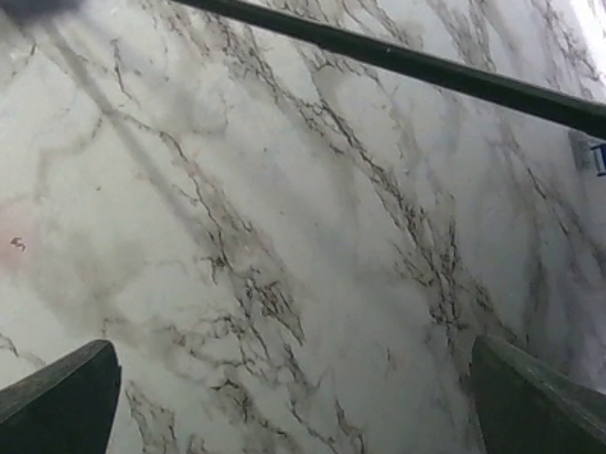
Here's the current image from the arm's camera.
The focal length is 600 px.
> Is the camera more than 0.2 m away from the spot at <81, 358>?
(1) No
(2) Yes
(1) No
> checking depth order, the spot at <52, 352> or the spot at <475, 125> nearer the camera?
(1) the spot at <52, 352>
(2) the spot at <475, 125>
(1) the spot at <52, 352>
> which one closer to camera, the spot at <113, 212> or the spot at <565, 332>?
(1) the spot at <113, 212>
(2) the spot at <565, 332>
(1) the spot at <113, 212>
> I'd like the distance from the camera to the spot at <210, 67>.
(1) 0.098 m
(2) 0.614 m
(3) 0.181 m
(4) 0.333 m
(4) 0.333 m
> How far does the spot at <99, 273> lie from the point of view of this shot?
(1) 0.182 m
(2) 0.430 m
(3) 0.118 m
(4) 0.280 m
(4) 0.280 m
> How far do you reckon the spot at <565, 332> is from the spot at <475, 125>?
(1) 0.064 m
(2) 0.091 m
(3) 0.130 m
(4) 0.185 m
(4) 0.185 m
